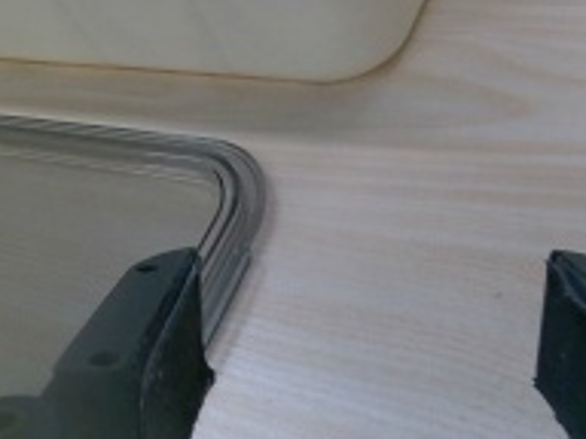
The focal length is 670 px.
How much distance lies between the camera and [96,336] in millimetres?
75

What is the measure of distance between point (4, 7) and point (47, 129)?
0.154 ft

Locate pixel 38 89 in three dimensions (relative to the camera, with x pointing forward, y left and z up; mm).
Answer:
(270, 101, 51)

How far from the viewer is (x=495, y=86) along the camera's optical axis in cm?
19.9

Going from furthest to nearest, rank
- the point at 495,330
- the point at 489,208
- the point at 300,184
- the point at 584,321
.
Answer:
1. the point at 300,184
2. the point at 489,208
3. the point at 495,330
4. the point at 584,321

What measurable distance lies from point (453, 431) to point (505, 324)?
0.029m

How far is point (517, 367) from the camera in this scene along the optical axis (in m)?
0.144

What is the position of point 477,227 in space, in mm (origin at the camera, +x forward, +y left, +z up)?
(170, -48, -2)

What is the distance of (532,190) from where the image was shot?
0.172 meters

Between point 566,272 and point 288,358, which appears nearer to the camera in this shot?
point 566,272

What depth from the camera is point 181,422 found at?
0.086m

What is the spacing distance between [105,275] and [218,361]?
5.1cm

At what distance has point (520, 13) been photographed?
21.6 centimetres

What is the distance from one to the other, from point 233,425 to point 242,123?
0.342 ft

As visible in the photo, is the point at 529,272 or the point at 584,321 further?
the point at 529,272

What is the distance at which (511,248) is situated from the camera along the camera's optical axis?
163 millimetres

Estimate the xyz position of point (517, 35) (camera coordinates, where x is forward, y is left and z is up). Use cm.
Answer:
(21.1, -7.1, 5.8)

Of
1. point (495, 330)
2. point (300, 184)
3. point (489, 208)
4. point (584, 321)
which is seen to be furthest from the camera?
point (300, 184)

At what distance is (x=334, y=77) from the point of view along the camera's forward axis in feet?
0.705

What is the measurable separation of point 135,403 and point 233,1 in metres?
0.157

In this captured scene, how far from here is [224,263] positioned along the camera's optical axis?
0.186 m

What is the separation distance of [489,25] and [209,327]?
0.133 meters
